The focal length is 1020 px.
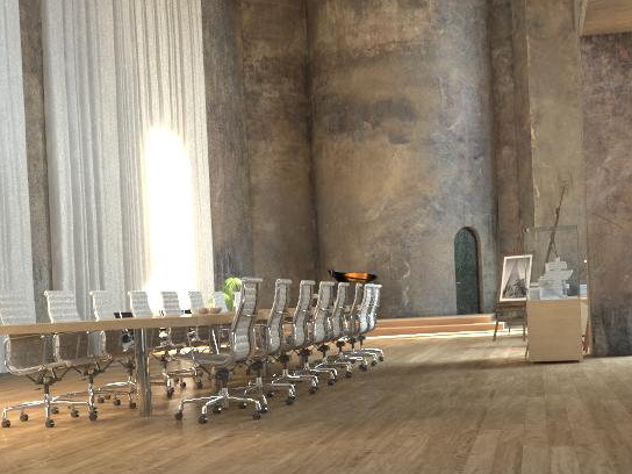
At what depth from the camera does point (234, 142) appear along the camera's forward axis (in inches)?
1036

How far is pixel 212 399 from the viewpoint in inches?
293

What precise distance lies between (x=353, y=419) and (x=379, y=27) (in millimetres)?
20960

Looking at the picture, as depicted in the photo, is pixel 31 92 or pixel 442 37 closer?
pixel 31 92

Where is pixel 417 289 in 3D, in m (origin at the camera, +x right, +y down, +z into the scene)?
(2.61, 1.37, 26.19)

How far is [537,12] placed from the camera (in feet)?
64.0

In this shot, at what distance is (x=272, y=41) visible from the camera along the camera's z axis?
28069mm

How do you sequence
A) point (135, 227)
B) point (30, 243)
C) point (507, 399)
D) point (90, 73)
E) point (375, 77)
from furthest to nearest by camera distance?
point (375, 77), point (135, 227), point (90, 73), point (30, 243), point (507, 399)

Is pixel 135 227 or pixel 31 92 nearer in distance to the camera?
pixel 31 92

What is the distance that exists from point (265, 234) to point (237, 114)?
324cm

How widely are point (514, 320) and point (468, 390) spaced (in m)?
9.18

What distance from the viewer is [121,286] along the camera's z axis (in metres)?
18.1

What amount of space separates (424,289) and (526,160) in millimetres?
4421

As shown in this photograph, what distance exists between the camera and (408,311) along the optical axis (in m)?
26.2

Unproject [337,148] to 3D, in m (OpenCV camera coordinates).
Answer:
(0.57, -2.33, 27.32)

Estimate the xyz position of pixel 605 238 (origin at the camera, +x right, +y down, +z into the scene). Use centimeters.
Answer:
(348, 3, 1230)

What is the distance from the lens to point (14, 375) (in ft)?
46.8

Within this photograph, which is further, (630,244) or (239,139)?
(239,139)

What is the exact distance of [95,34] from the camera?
17.9m

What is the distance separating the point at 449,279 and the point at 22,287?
1394cm

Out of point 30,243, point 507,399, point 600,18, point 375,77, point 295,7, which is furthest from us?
point 295,7

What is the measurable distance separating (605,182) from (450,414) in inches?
245

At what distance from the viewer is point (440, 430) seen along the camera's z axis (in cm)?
613
